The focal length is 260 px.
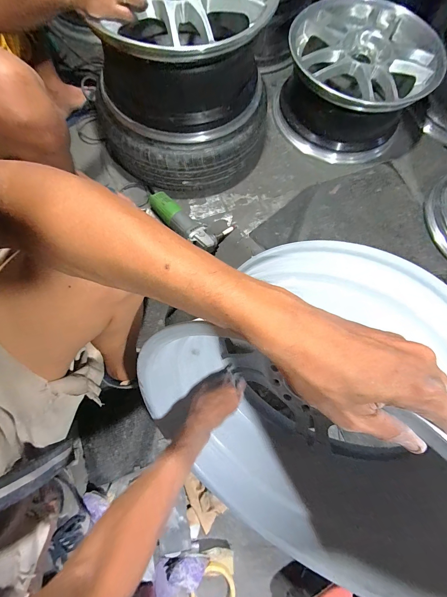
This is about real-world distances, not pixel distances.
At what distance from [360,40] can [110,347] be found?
1.133m

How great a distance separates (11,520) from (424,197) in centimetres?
127.5

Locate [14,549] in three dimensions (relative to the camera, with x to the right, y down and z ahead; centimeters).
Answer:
(-29.7, 35.6, 33.4)

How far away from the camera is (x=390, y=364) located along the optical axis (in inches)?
6.07

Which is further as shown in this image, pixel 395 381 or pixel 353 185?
pixel 353 185

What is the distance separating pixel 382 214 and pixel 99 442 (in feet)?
3.428

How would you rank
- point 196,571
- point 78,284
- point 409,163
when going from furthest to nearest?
1. point 409,163
2. point 196,571
3. point 78,284

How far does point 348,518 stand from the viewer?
404 mm

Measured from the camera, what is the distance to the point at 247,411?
58.2 cm

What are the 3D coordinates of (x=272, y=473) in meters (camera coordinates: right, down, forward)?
(0.096, 0.352, 0.501)

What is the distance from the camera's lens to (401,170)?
93.1 cm

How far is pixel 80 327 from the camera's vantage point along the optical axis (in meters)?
0.290

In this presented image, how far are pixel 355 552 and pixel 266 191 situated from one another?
0.882m

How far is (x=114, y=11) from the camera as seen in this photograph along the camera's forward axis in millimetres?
551

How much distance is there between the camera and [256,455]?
526mm

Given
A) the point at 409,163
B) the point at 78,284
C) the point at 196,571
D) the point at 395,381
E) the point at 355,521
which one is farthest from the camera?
the point at 409,163

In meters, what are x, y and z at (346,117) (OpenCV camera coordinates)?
(0.383, -0.563, 0.860)

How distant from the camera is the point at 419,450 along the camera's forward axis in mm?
185

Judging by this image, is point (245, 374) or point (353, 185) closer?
point (245, 374)

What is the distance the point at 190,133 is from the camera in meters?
0.705

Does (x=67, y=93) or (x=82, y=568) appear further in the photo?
(x=67, y=93)

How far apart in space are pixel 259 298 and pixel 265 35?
125.9cm

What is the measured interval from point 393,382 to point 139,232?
18.3 centimetres
